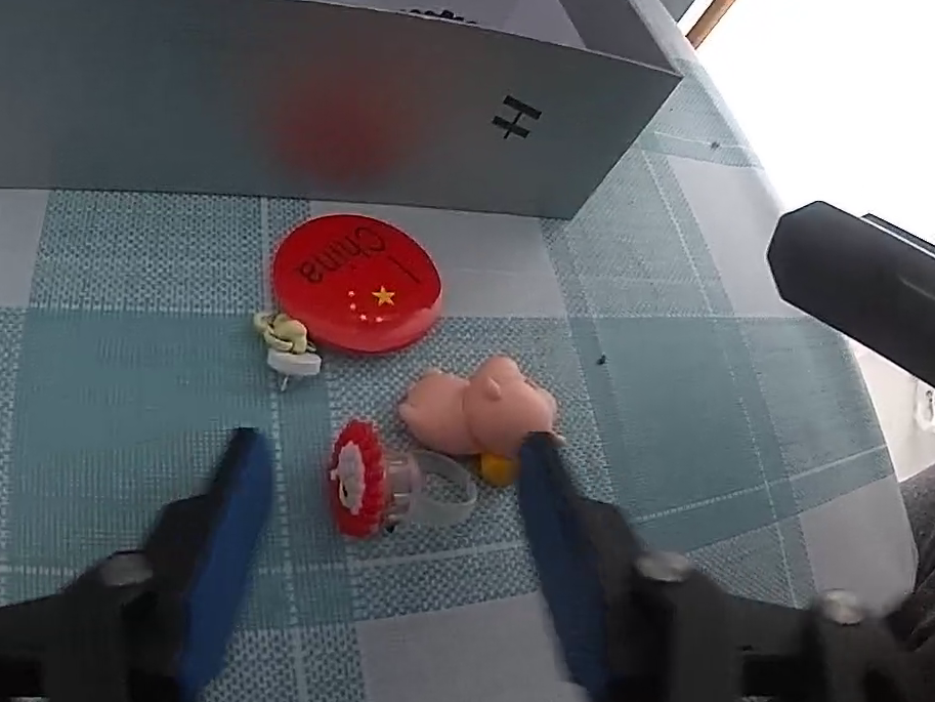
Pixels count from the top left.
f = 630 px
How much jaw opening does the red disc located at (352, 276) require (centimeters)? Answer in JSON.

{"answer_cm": 4.2}

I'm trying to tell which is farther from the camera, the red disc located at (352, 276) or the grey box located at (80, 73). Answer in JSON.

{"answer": "red disc"}

